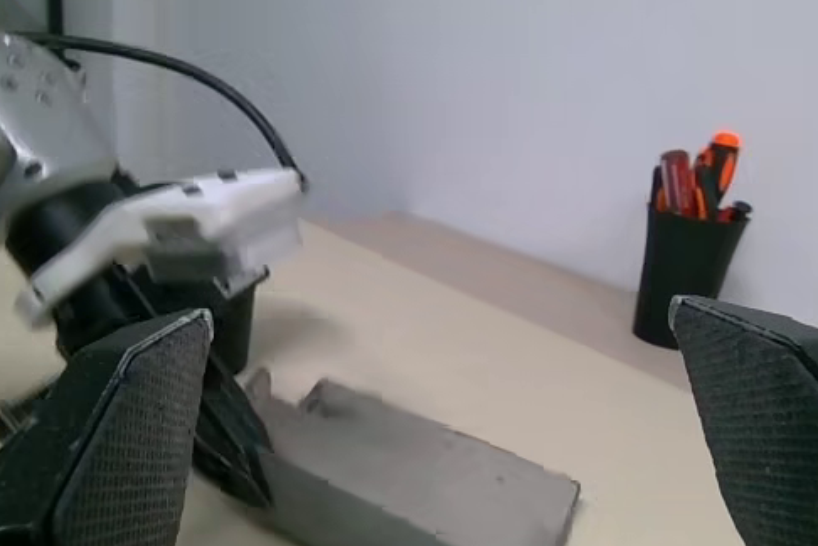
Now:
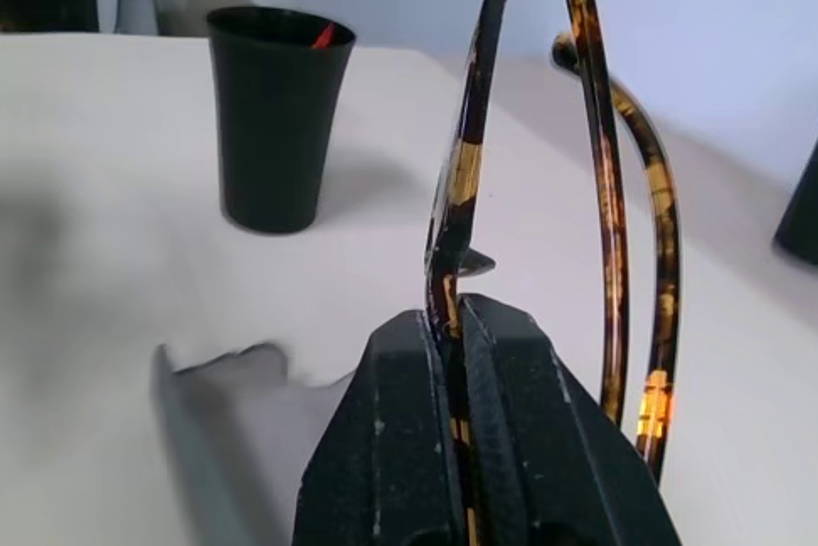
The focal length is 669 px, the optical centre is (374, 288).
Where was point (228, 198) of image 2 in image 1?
hidden
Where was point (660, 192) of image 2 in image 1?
moved
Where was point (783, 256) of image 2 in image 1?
[645, 338]
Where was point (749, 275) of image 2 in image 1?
[624, 355]
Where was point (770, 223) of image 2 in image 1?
[626, 318]
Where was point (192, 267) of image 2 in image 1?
hidden
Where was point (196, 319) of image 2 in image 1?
hidden
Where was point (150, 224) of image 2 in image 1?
hidden
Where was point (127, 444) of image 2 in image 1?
out of view
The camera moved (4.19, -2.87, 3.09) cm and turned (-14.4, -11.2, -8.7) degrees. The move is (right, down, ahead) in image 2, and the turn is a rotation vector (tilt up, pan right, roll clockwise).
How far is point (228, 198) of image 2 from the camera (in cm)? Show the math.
Same point in image 1: hidden, so can't triangulate
Estimated depth ≈ 39.4 cm
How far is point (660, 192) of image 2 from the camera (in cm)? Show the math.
Same point in image 1: it moved, so can't triangulate
Estimated depth ≈ 11.3 cm
